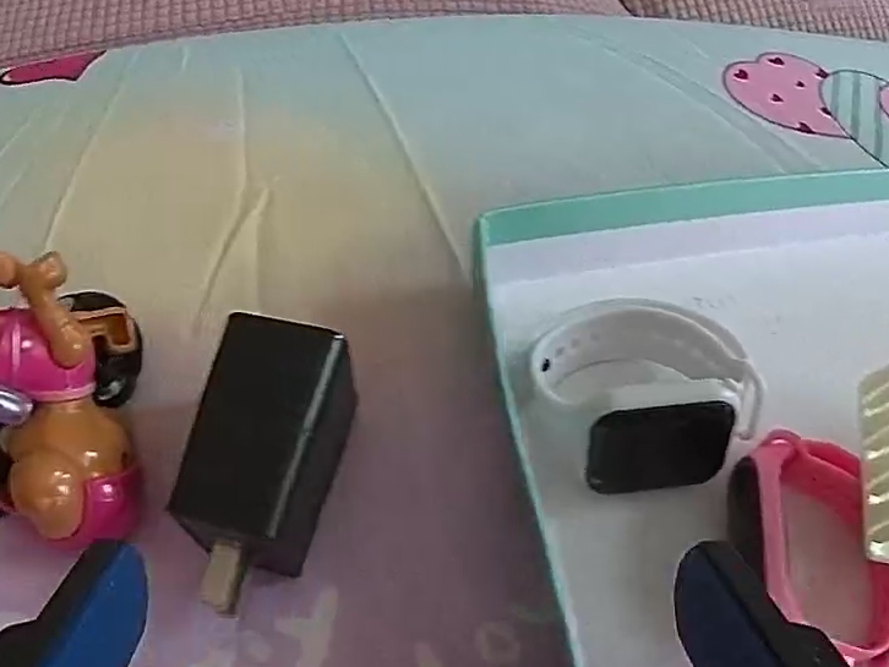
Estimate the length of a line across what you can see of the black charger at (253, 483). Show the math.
True size ≈ 6.7 cm
Endpoints: (215, 608), (303, 324)
Apparent size = √((303 - 215)² + (608 - 324)²) = 297 px
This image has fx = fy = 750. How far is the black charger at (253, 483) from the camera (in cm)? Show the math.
Distance from the camera = focal length × true size / apparent size = 750 × 6.7 / 297 = 16.9 cm
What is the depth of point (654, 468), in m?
0.175
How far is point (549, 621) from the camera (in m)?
0.171
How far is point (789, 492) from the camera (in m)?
0.181
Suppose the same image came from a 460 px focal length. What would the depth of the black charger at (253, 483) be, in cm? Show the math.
Distance from the camera = focal length × true size / apparent size = 460 × 6.7 / 297 = 10.4 cm
